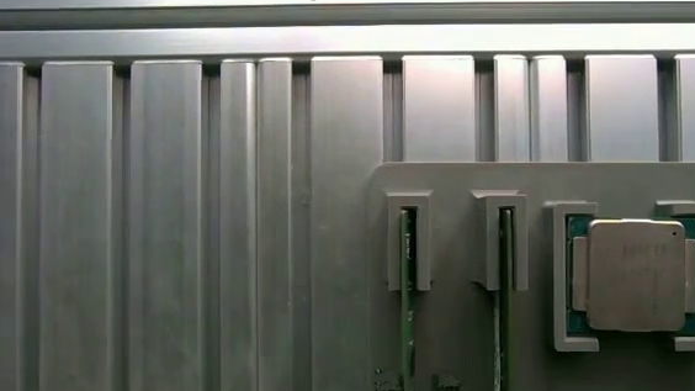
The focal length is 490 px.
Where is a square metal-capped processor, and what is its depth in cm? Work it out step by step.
Position in the image: (636, 254)
Endpoints: (635, 220), (635, 331)
Apparent size = 331 - 220 = 111 px
Actual size: about 4.3 cm
Distance from the camera = focal length * actual size / apparent size = 490 * 4.3 / 111 = 19.0 cm
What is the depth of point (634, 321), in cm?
18.5
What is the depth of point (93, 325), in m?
0.208
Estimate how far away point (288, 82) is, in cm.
21.1
